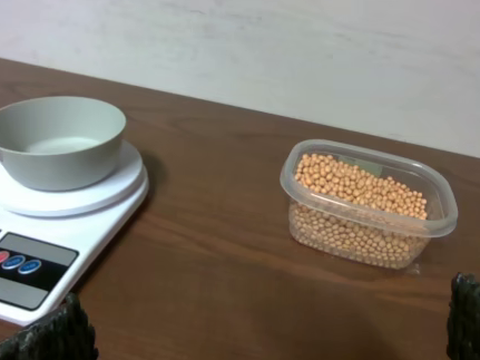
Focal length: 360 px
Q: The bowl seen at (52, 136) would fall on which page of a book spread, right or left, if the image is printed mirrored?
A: right
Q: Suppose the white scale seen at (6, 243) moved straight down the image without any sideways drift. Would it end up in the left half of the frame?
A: yes
